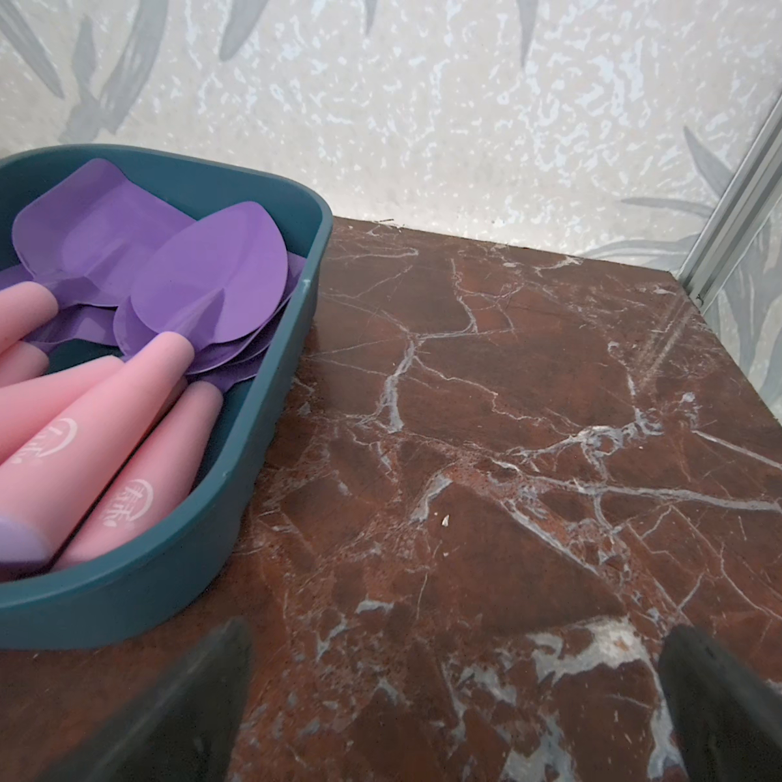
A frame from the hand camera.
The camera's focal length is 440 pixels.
Prompt: how far do I still have to push forward to be even with the pink handle at column 17, row 517
Response: 3.0 cm

Prompt: How far apart are the fingertips and the small white logo at column 57, row 435?
Response: 14.0 cm

Prompt: How much should the hand move in the plane perpendicular to the gripper's axis to point right at the pink handle at column 17, row 517?
Response: left 12.0 cm; up 0.6 cm

